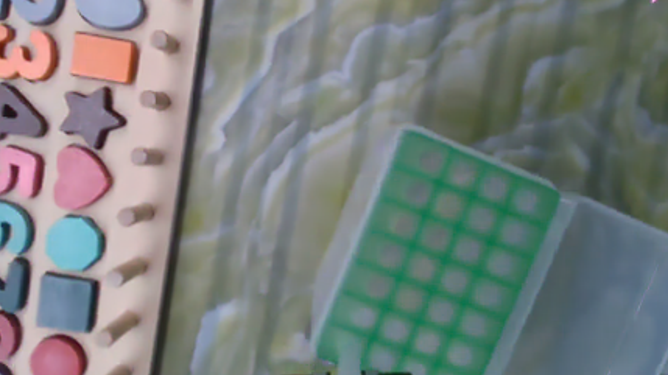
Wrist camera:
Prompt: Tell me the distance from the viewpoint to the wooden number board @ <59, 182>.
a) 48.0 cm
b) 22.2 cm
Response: a)

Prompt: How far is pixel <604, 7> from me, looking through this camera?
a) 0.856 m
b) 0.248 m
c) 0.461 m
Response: c)

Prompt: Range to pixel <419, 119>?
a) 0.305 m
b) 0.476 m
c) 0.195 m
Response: b)

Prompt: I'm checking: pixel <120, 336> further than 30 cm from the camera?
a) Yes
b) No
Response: a)

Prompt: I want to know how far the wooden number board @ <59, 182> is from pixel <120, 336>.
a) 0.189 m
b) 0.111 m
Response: b)

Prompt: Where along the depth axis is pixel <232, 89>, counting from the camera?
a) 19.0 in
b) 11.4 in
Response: a)

